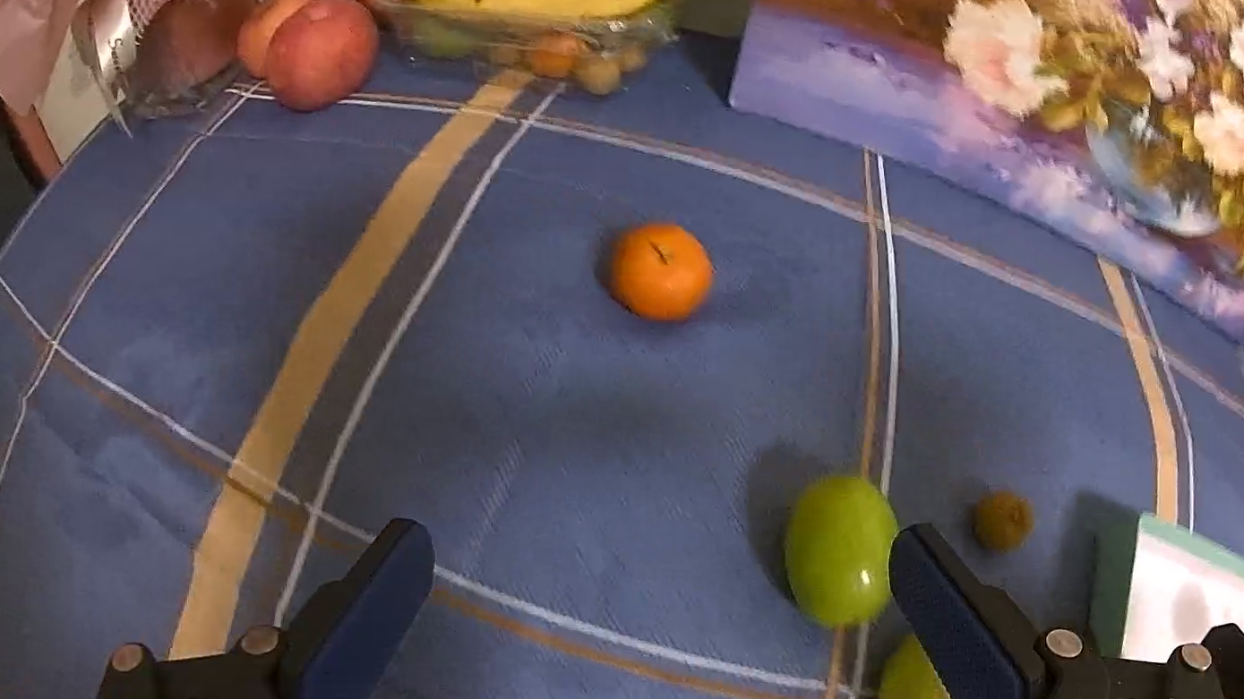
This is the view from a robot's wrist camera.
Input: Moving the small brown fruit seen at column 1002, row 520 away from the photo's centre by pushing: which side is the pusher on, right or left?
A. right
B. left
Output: B.
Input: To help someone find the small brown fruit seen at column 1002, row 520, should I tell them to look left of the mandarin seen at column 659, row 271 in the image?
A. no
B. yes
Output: A.
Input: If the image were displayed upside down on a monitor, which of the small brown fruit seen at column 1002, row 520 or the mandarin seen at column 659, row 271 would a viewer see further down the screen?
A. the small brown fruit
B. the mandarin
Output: B.
